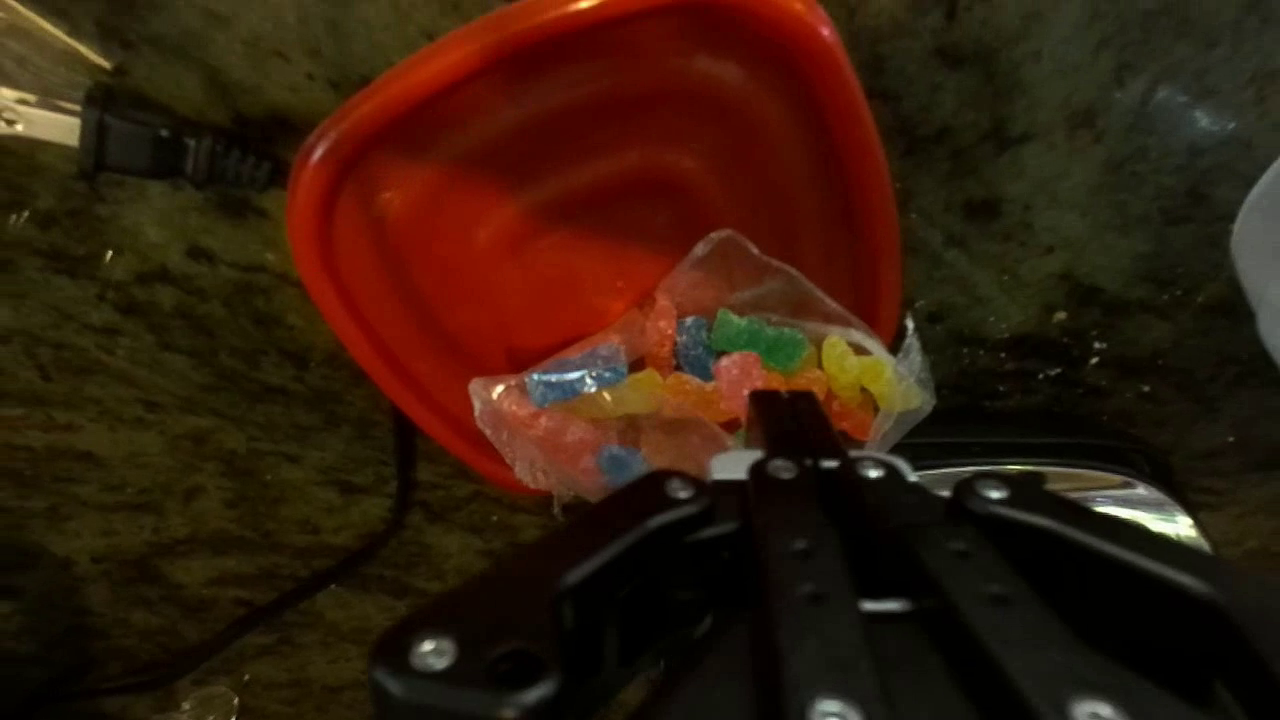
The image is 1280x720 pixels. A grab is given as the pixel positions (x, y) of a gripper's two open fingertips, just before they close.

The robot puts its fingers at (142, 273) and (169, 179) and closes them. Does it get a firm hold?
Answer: No

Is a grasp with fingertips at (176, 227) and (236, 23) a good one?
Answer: Yes

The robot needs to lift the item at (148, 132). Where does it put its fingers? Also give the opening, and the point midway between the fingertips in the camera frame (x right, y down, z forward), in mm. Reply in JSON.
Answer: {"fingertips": [[179, 193], [226, 67]], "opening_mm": 38, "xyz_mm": [-106, -55, 175]}

